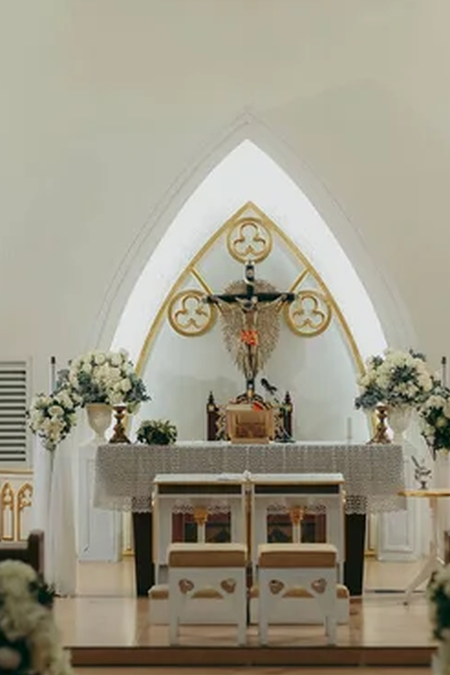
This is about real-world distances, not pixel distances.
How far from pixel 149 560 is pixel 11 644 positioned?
16.2 ft

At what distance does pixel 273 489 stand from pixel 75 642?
1.72 m

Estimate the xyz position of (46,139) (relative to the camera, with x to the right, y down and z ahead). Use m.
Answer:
(-1.52, -1.68, 11.87)

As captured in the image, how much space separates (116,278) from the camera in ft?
38.8

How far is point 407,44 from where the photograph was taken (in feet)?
38.9

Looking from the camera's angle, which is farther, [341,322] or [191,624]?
[341,322]

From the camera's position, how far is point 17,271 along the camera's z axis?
1188 centimetres

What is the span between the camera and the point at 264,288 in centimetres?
1170

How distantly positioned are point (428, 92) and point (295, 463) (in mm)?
4235

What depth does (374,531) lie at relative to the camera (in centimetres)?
1171

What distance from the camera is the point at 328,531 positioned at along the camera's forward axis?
838 cm

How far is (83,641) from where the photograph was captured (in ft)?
24.2

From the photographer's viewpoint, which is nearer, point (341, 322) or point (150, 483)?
point (150, 483)

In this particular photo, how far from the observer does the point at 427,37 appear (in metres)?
11.9

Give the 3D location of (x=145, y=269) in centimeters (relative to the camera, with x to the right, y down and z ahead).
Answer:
(-71, -60, 1228)

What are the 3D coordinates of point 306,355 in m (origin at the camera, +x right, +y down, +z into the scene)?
(0.73, 0.16, 12.31)

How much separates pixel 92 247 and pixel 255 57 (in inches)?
84.1

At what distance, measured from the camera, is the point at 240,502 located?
8.51 metres

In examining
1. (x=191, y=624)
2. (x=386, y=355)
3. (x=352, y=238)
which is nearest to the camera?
(x=191, y=624)

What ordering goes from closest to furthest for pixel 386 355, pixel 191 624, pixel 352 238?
pixel 191 624 → pixel 386 355 → pixel 352 238

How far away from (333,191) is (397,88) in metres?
1.03

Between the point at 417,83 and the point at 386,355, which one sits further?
the point at 417,83

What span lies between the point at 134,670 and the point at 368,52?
651 cm
